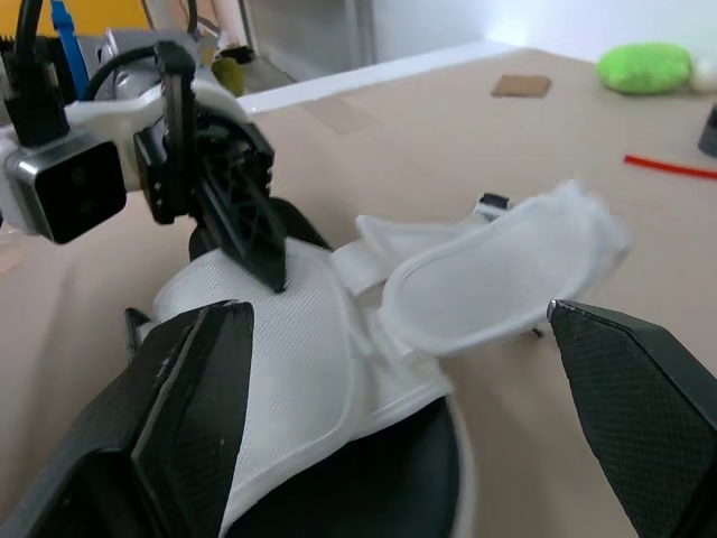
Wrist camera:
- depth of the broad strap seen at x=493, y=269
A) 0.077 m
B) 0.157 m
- B
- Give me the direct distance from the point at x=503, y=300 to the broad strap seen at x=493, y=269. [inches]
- 0.5 in.
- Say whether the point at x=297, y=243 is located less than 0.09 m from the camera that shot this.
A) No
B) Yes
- A
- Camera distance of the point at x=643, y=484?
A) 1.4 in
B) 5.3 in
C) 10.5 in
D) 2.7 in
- D
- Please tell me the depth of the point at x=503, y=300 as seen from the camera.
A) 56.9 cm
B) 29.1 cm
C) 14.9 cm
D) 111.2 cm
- C
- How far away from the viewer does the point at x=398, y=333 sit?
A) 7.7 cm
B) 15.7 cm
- B
